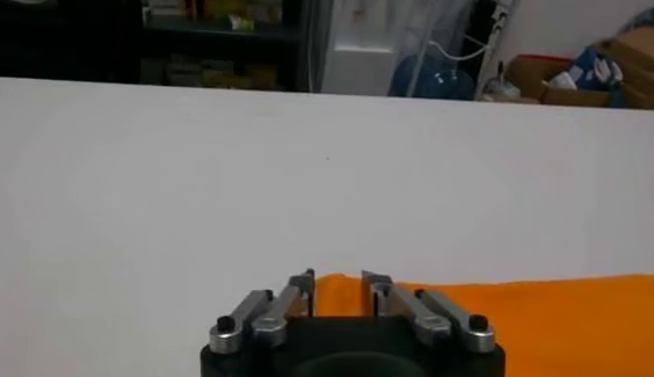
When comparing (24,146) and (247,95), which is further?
(247,95)

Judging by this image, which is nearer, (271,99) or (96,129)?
(96,129)

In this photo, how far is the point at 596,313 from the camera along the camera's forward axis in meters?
0.247

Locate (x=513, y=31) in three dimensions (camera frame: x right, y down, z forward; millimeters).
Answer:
(959, -806, 1970)

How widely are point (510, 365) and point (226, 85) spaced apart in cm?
165.3

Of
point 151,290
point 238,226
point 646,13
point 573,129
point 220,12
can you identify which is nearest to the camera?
point 151,290

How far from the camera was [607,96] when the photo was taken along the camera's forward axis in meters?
1.836

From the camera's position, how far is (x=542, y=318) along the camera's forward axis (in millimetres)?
240

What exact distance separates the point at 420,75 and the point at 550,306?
1.538m

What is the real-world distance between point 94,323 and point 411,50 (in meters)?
1.681

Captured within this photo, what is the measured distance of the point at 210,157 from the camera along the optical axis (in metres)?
0.318

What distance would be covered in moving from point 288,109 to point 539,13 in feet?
6.746

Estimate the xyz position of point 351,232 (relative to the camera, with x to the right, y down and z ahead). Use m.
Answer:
(0.018, 0.032, 0.275)

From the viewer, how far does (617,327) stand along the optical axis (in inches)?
9.51

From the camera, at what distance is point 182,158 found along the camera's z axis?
1.022 ft

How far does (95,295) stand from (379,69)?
1.477 meters

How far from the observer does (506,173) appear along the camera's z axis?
361 mm

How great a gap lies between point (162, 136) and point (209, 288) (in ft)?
0.547

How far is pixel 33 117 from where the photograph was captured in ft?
1.068

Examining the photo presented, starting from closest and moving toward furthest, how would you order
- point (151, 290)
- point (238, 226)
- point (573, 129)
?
point (151, 290) < point (238, 226) < point (573, 129)

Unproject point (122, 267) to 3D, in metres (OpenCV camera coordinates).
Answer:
(-0.124, 0.048, 0.227)

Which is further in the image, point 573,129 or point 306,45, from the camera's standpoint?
point 306,45

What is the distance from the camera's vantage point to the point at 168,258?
23.7 centimetres
